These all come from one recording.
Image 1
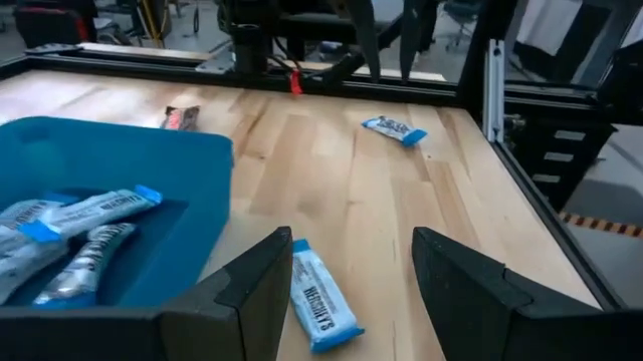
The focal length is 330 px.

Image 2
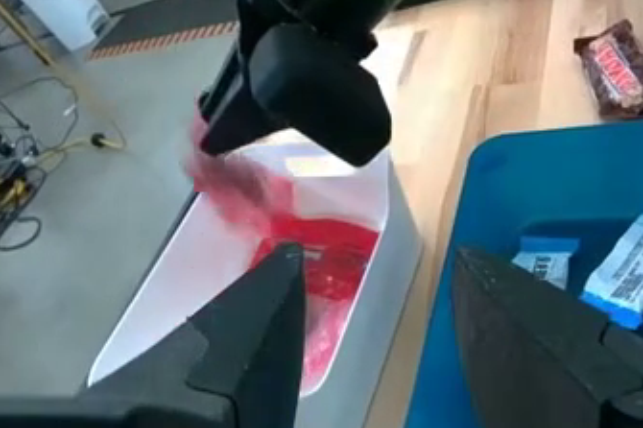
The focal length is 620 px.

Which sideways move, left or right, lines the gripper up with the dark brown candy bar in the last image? Right.
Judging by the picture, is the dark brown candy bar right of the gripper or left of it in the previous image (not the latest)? Left.
